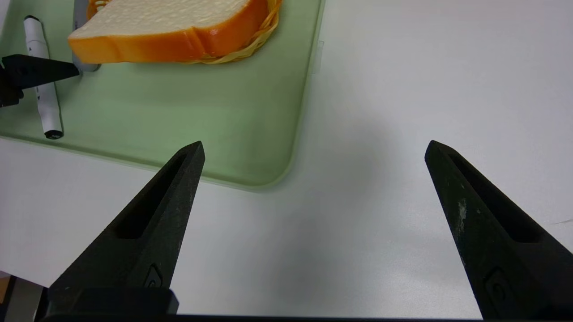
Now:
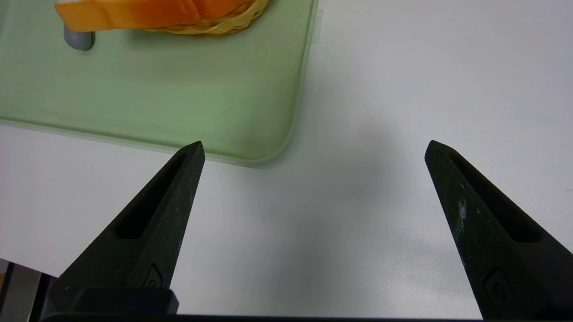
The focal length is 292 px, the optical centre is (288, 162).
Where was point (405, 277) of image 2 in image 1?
[400, 301]
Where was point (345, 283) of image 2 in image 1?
[342, 306]
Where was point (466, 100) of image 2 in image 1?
[459, 133]
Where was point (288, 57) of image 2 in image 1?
[289, 85]
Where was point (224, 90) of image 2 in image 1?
[227, 115]
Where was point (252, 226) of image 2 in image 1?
[253, 249]
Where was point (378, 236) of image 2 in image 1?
[374, 262]
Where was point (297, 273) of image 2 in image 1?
[297, 295]
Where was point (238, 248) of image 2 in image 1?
[240, 270]
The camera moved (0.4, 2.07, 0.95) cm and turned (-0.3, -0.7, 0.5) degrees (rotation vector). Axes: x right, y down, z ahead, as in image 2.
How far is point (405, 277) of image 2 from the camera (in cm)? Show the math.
Same point in image 1: (400, 301)
Lens distortion: small
Without the rotation = (400, 301) rotated by (0.3, 0.7, -0.5) degrees = (405, 299)
Disparity in y = 299 - 277 = 22 px
Pixels from centre = 299 - 162 = 137 px
Depth = (focal length * move down - pixels from centre * move ahead) / disparity = (292 * 2.07 - 137 * 0.95) / 22 = (604.44 - 130.15) / 22 = 474.29 / 22 = 21.6 cm
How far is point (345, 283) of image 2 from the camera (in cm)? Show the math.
Same point in image 1: (342, 306)
Lens distortion: small
Without the rotation = (342, 306) rotated by (0.3, 0.7, -0.5) degrees = (347, 304)
Disparity in y = 304 - 283 = 21 px
Pixels from centre = 304 - 162 = 142 px
Depth = (focal length * move down - pixels from centre * move ahead) / disparity = (292 * 2.07 - 142 * 0.95) / 21 = (604.44 - 134.9) / 21 = 469.54 / 21 = 22.4 cm
